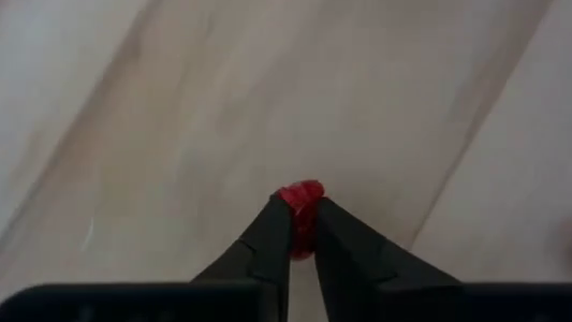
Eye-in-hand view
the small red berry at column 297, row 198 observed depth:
0.104 meters.
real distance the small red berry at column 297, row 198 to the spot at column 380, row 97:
0.056 meters.
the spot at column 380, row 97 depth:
0.133 meters.
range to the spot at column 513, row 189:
0.125 meters.
